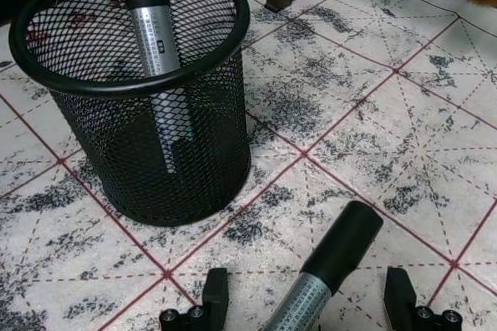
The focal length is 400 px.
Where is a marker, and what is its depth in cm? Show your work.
Pixel: (316, 280)
Opposite edges: (295, 281), (325, 302)
Span in the image = √((325 - 295)² + (302 - 281)²) = 37 px
Real span ≈ 1.6 cm
Distance = focal length · real span / span in the image = 400 · 1.6 / 37 = 17.3 cm
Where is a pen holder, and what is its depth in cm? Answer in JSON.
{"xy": [151, 130], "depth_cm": 14.9}
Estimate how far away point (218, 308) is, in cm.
14.3
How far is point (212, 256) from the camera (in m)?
0.192
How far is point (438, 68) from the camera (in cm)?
28.4
